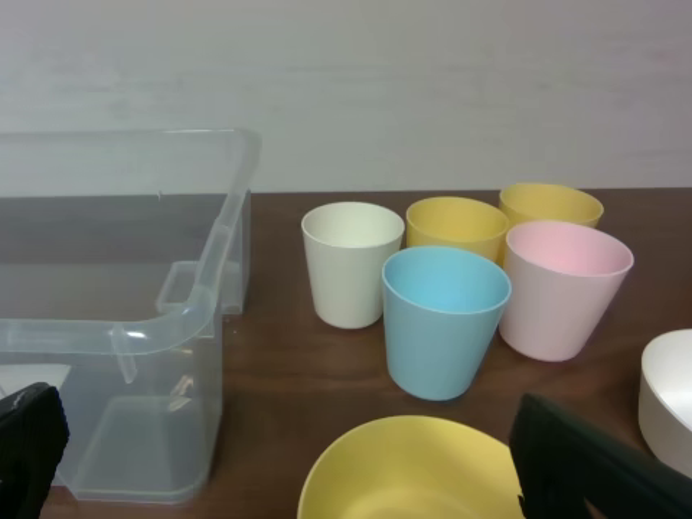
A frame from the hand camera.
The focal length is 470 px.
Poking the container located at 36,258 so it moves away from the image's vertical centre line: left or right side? right
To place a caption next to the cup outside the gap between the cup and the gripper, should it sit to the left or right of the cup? right
